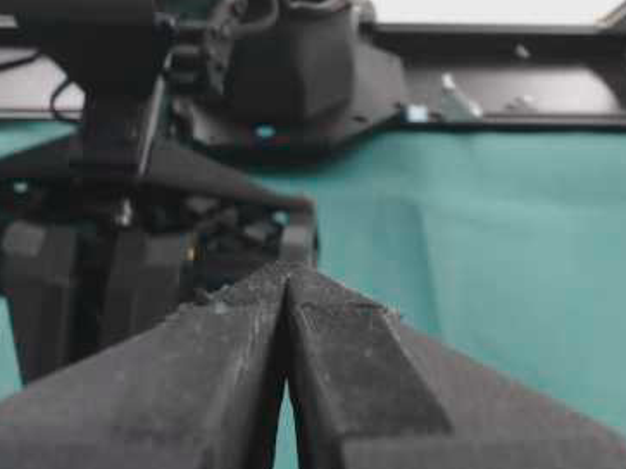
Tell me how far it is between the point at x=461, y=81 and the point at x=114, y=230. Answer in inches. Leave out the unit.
19.7
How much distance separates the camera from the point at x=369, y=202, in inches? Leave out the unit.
26.0
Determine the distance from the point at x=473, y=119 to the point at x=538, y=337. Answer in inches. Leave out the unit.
8.6
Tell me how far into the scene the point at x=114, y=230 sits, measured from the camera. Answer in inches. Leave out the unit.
13.3
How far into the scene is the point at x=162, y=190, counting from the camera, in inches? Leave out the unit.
13.6
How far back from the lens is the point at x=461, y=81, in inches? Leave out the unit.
31.4
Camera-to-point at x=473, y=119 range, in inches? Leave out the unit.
29.1
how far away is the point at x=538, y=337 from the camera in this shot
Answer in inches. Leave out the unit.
22.2
